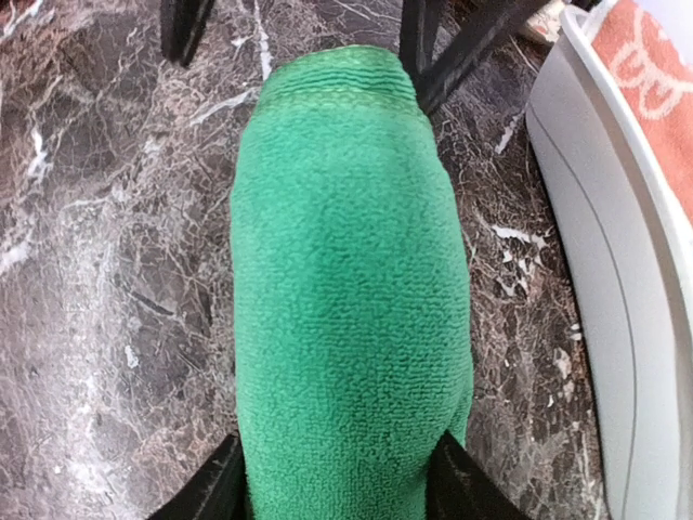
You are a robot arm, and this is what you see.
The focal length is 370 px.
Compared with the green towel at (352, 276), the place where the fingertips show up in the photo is lower.
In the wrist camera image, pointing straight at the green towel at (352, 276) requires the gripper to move up.
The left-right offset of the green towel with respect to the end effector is 0.3 cm right.
